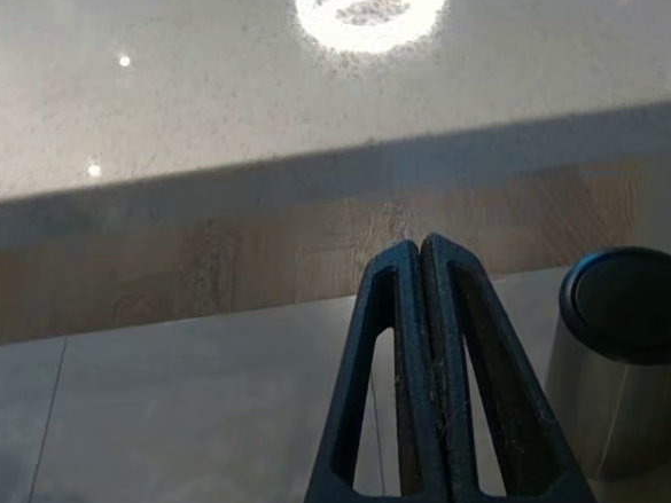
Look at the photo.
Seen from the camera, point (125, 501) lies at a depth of 47 inches.
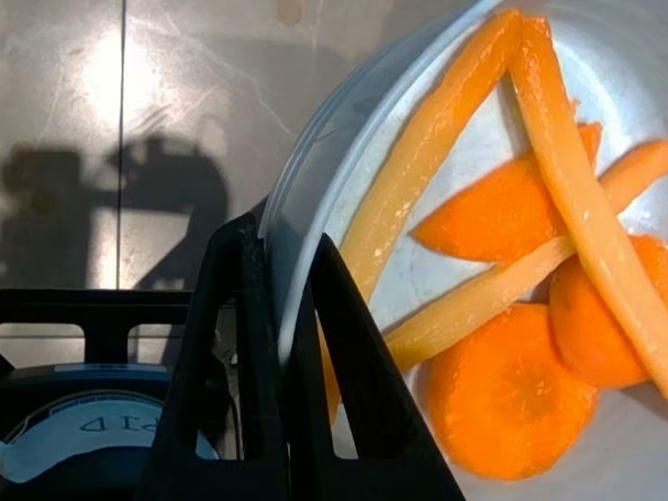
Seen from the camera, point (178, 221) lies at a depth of 29 inches.
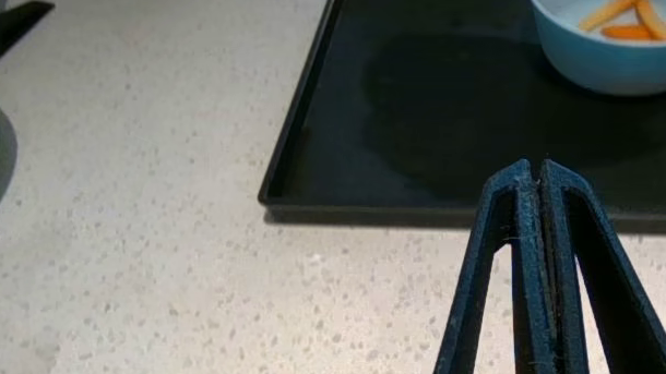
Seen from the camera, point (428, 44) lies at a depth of 18 inches.
